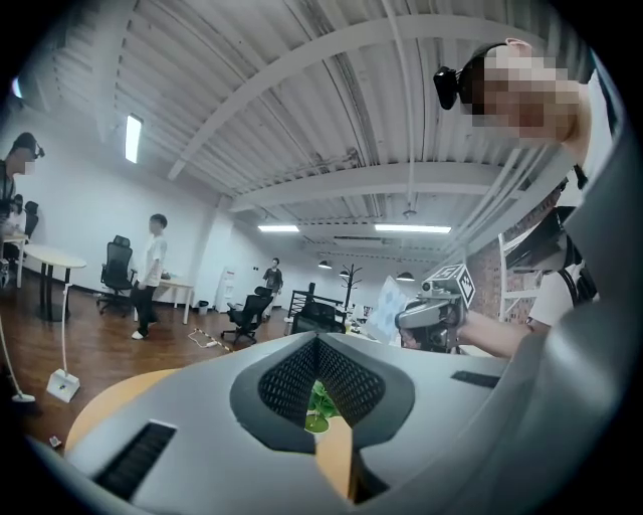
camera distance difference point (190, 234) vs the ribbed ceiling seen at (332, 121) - 1.56 metres
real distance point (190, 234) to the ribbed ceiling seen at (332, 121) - 3.66 metres
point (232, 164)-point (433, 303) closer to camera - Point (433, 303)
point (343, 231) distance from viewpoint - 4.20 metres
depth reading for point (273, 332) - 3.18 metres
